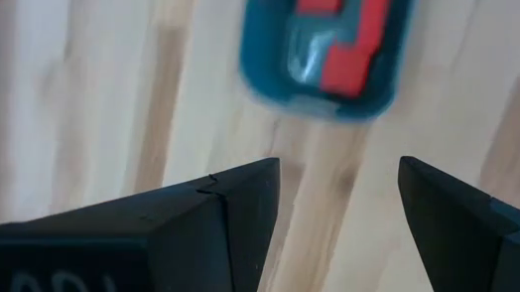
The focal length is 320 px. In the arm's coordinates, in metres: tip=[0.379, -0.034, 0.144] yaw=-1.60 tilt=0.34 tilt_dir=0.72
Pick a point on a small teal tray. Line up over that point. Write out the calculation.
Small teal tray: at (285, 83)
Spot straight below the gripper: (366, 121)
Offset right in the image ≈ -0.061 m
Offset up in the image ≈ 0.029 m
Image right, in the arm's axes = (cos(yaw), sin(yaw)) = (cos(-1.60), sin(-1.60)) = (-0.029, -1.000)
Image up, in the arm's axes = (-sin(yaw), cos(yaw)) = (1.000, -0.029)
Move = offset right * image right + offset up * image up = -0.061 * (-0.029, -1.000) + 0.029 * (1.000, -0.029) = (0.031, 0.060) m
Goal = tip + move = (0.379, -0.034) + (0.031, 0.060) = (0.410, 0.026) m
Length of the move = sqrt(0.031^2 + 0.060^2) = 0.068 m
Lined up before moving (within 0.02 m)? 0.068 >= 0.02, so no
